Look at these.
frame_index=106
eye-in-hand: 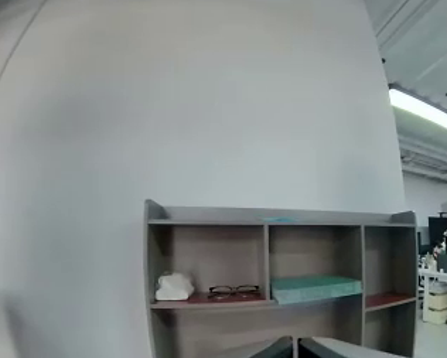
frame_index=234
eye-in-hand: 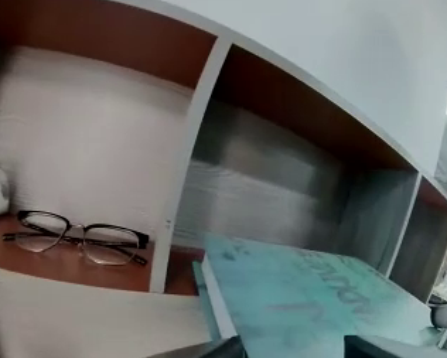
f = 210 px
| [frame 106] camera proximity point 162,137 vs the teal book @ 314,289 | teal book @ 314,289 |
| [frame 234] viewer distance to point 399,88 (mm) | 380 |
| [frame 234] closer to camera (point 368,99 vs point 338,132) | point 338,132 |
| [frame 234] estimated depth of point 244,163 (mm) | 309 |
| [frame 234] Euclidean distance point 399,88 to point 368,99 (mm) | 125 |
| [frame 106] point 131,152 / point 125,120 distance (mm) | 123 |
